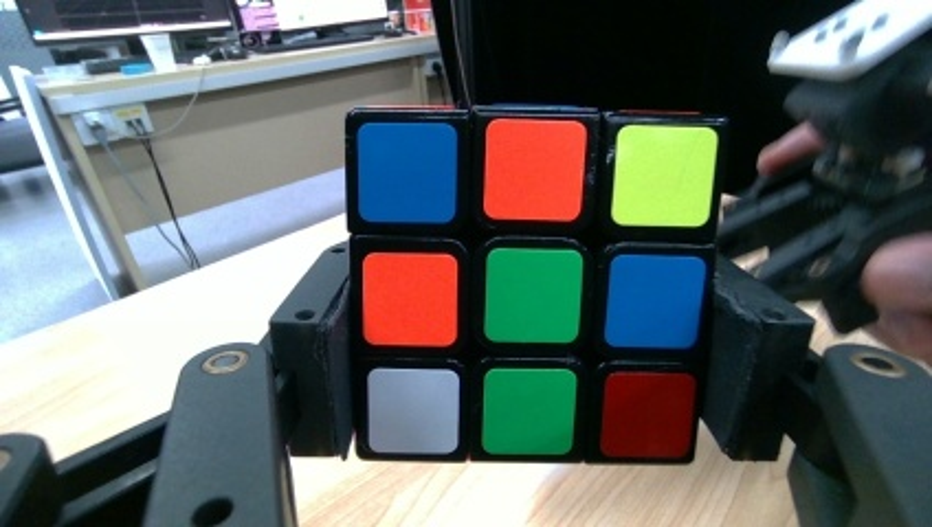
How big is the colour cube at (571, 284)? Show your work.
Real span ≈ 6.2 cm
Edges: (350, 281), (711, 286)
Span in the image = √((711 − 350)² + (286 − 281)²) = 361 px
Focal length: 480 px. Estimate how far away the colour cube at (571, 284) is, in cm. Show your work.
Distance from the camera = focal length × real span ÷ span in the image = 480 × 6.2 ÷ 361 = 8.2 cm
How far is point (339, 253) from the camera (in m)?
0.099
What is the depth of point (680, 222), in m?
0.080
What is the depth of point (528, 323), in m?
0.083
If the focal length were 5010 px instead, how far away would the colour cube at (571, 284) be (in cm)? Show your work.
Distance from the camera = focal length × real span ÷ span in the image = 5010 × 6.2 ÷ 361 = 86.0 cm
